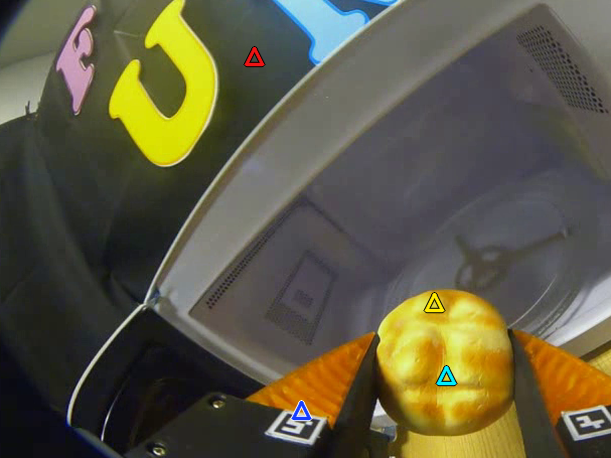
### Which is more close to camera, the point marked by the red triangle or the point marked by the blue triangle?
the point marked by the blue triangle

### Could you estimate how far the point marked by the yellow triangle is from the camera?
12.7 cm

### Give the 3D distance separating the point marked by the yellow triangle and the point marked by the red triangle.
50.6 cm

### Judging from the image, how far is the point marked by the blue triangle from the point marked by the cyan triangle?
5.2 cm

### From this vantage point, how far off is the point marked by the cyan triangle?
9.8 cm

